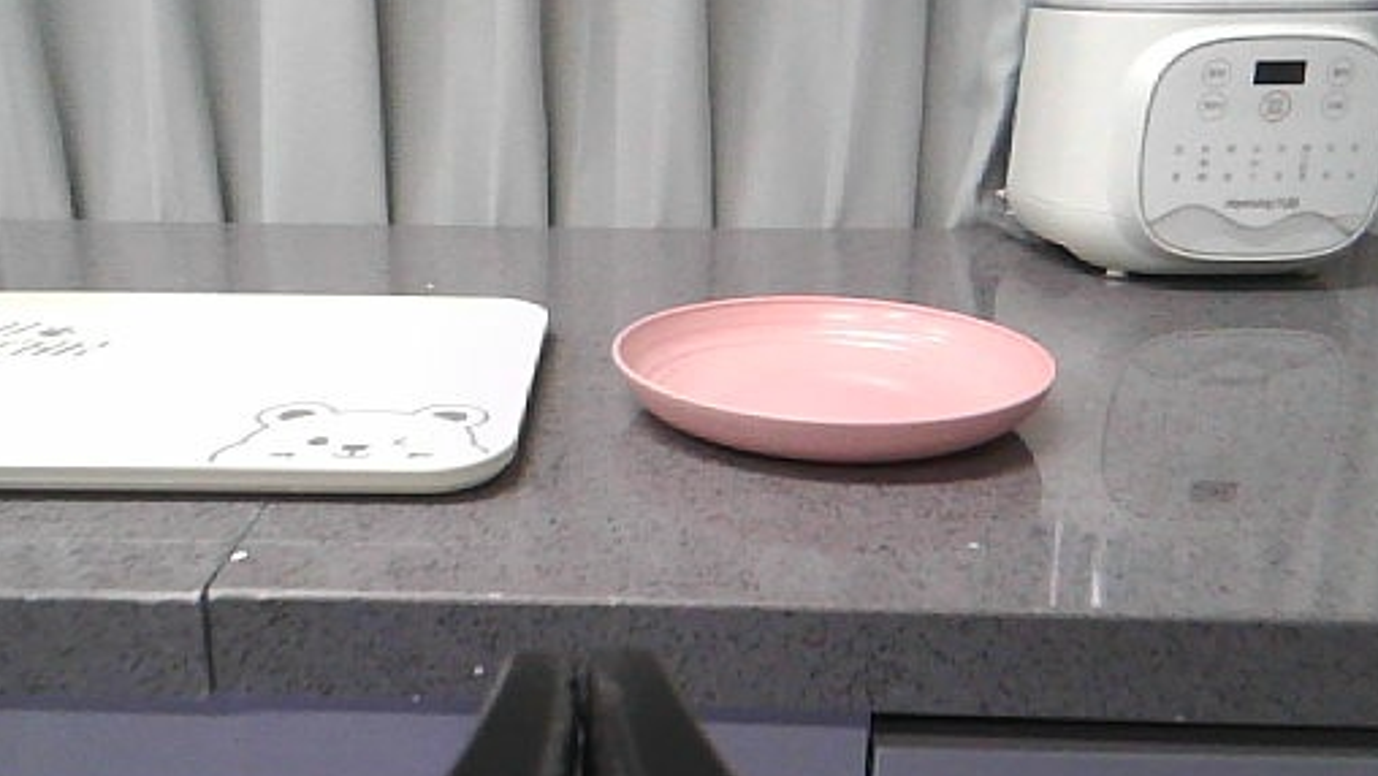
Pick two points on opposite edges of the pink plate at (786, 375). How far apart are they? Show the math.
Actual span ≈ 18.8 cm
Endpoints: (618, 362), (1042, 395)
Span in pixels = √((1042 − 618)² + (395 − 362)²) = 425 px
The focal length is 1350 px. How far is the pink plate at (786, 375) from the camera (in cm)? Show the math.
Distance = focal length × actual span / span in pixels = 1350 × 18.8 / 425 = 59.7 cm
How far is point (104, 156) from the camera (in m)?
1.056
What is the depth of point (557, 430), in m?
0.591
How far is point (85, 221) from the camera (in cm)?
105.8
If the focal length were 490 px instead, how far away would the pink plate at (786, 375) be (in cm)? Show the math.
Distance = focal length × actual span / span in pixels = 490 × 18.8 / 425 = 21.7 cm
